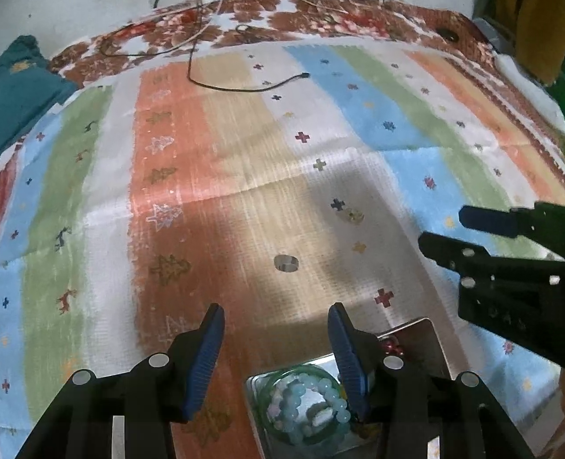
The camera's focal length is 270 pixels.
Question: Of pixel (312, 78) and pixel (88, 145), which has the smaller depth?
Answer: Pixel (88, 145).

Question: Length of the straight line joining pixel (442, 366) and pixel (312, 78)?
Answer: 472 mm.

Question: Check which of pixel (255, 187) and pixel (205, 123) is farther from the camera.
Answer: Pixel (205, 123).

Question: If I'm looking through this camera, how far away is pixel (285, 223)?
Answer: 282 mm.

